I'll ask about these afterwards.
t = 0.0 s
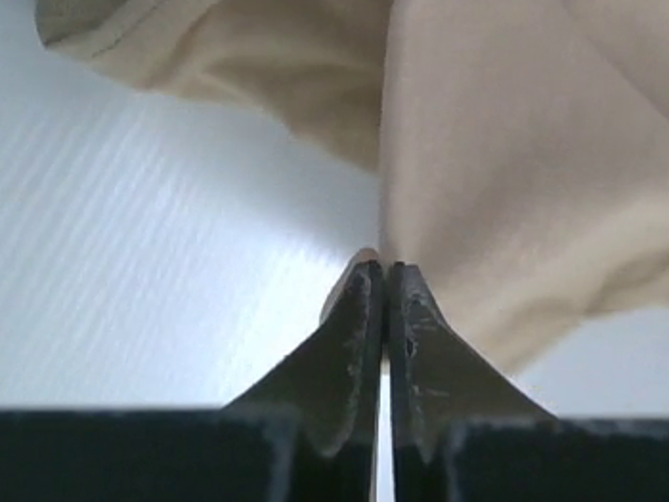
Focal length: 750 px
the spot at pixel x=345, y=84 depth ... 23.3 cm
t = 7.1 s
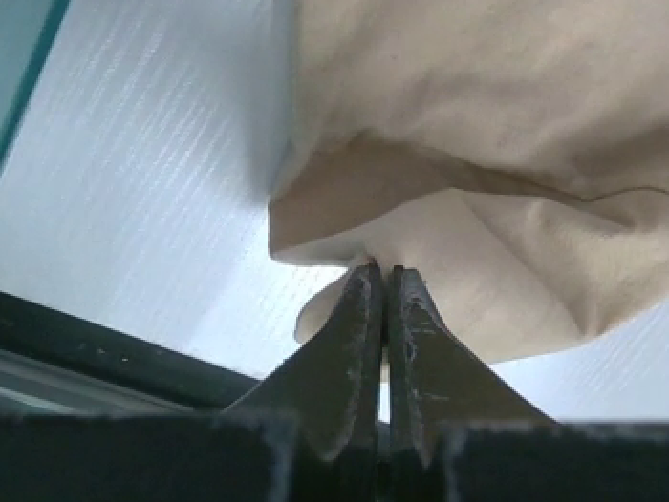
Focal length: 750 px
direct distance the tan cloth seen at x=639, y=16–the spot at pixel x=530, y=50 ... 3.9 cm
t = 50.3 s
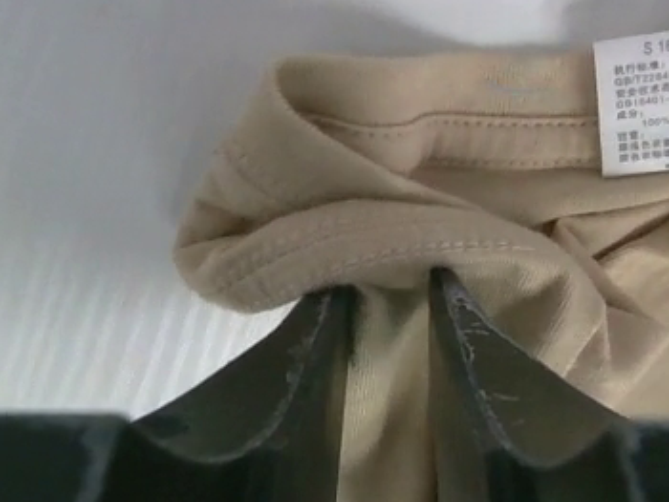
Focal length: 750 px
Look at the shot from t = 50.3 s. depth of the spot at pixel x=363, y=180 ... 13.1 cm
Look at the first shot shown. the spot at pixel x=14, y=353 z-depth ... 23.8 cm
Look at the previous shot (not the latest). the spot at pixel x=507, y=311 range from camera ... 25.1 cm
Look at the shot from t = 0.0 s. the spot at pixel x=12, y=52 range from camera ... 20.9 cm
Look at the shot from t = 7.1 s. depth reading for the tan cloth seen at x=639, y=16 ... 22.9 cm
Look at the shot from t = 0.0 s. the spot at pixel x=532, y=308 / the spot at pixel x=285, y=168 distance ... 9.9 cm
